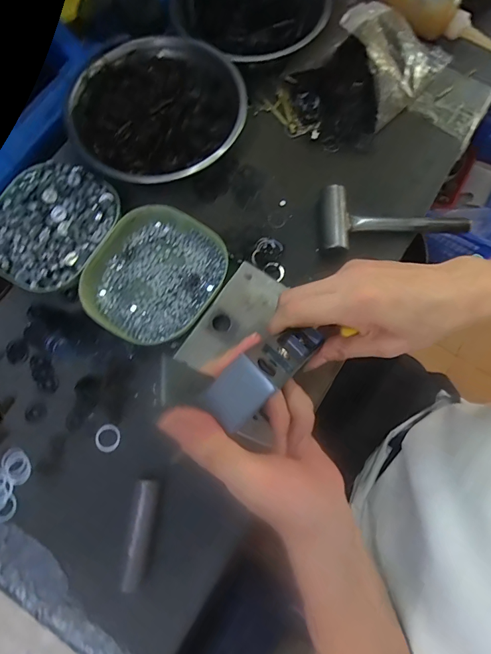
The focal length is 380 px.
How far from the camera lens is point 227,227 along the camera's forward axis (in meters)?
0.458

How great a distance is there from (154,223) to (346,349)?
275 millimetres

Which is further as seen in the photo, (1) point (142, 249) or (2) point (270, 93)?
(2) point (270, 93)

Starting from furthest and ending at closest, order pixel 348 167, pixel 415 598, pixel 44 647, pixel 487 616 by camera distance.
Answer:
pixel 348 167
pixel 44 647
pixel 415 598
pixel 487 616

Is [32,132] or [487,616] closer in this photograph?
[487,616]

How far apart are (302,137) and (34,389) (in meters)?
0.439

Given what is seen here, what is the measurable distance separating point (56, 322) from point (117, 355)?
0.080 metres

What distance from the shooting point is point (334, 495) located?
0.266m

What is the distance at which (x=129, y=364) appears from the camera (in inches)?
16.26

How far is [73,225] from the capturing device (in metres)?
0.429

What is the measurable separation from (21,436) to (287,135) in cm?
47.3

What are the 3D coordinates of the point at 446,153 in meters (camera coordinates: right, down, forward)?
(0.258, -0.223, 0.489)

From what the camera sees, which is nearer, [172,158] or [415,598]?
[415,598]

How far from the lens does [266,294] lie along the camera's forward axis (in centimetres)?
41.1

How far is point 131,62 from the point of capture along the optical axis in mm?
483

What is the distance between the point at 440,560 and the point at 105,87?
0.576 metres

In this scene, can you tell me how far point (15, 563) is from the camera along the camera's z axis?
1.203ft

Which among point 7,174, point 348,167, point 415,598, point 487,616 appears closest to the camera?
point 487,616

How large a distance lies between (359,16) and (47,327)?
489 mm

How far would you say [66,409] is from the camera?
1.324ft

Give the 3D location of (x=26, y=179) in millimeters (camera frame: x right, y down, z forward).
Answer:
(-253, -171, 439)

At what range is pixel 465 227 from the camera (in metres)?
0.440

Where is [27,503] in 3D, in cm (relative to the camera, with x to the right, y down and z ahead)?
(-21.7, 17.6, 37.9)
